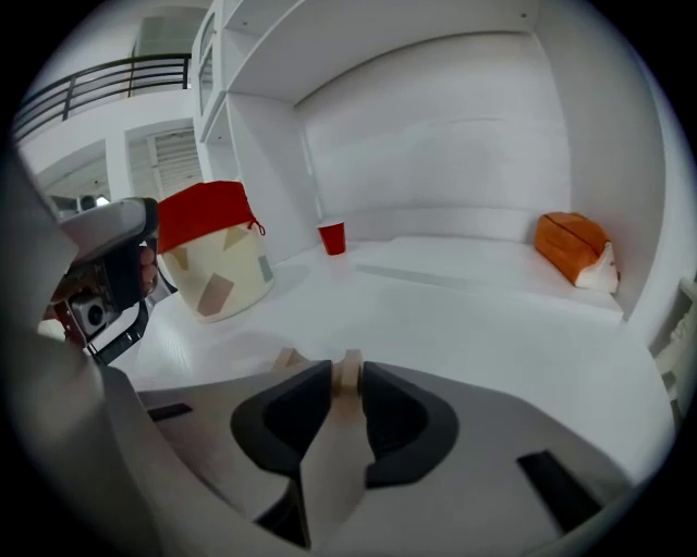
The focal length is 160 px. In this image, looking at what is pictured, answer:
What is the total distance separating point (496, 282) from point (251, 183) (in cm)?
52.7

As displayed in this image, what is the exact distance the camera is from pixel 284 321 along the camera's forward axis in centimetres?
19.4

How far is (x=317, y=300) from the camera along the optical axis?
0.224 meters

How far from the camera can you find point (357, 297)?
21.1 centimetres

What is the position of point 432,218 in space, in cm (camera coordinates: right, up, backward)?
(19.7, 13.7, -35.1)

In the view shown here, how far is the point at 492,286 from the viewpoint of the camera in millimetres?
163

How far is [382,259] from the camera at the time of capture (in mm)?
307

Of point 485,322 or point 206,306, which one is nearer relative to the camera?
point 485,322

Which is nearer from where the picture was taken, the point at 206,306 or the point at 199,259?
the point at 199,259

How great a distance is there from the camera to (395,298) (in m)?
0.192

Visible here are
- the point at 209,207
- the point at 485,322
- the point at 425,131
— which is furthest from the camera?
the point at 425,131

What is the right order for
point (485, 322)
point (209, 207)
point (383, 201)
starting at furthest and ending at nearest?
point (383, 201)
point (209, 207)
point (485, 322)

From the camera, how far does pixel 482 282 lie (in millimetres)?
175

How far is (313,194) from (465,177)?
0.435 m

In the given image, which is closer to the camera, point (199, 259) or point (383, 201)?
point (199, 259)

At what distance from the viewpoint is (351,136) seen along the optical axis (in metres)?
0.362

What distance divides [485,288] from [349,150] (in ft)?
1.493

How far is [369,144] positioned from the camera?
350 mm

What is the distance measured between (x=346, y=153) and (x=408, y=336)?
0.475 m

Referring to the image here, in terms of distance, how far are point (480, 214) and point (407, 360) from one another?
13.84 inches

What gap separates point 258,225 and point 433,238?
37.3 centimetres

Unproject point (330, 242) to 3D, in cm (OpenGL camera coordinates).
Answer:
(-4.4, 8.2, -38.3)

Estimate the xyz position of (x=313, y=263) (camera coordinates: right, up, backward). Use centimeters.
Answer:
(-8.3, 2.9, -37.2)
